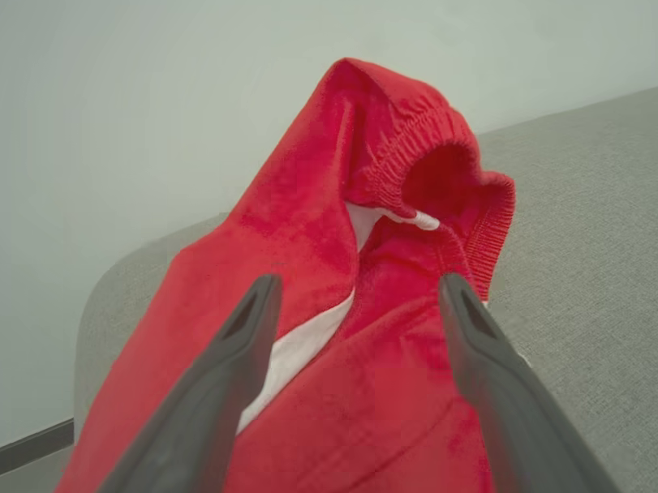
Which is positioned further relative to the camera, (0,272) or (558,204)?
(0,272)

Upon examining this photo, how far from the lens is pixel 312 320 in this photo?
0.416 ft

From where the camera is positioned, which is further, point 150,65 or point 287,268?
point 150,65

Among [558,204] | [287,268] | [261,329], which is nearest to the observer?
[261,329]

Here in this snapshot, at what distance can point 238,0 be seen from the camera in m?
0.381

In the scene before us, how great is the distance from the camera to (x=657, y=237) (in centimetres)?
28.3

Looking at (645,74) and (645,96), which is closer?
(645,96)

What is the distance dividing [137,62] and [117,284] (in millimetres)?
200

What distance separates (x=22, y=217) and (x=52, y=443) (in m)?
0.373

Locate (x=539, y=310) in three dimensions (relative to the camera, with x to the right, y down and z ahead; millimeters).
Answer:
(138, 42, 242)

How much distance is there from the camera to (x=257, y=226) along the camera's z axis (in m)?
0.156

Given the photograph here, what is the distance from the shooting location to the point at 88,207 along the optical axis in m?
0.441

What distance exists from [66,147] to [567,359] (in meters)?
0.459

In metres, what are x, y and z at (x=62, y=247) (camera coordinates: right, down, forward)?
(-0.286, 0.002, 0.457)

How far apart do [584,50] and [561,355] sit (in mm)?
509

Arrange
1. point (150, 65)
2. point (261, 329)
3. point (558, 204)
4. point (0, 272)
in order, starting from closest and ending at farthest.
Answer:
point (261, 329), point (558, 204), point (150, 65), point (0, 272)

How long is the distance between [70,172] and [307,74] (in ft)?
0.836

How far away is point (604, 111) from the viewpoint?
1.579ft

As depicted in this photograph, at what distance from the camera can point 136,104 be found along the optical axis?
1.323ft

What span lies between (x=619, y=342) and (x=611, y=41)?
523 mm

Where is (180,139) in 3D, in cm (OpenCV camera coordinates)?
(-15.1, -11.0, 43.4)

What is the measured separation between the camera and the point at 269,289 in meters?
0.103

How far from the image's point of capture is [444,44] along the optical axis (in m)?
0.460
